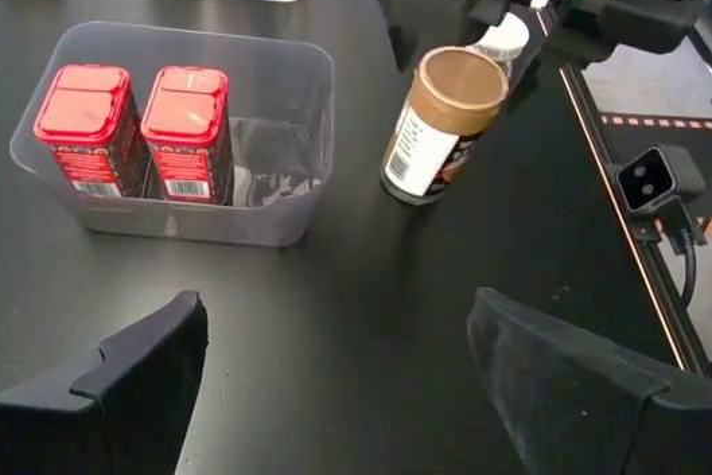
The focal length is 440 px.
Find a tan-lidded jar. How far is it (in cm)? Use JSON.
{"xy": [459, 90], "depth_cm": 28.4}
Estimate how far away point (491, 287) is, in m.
0.337
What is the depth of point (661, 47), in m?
0.188
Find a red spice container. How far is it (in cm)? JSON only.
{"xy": [88, 119], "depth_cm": 26.7}
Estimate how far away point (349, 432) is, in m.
0.279
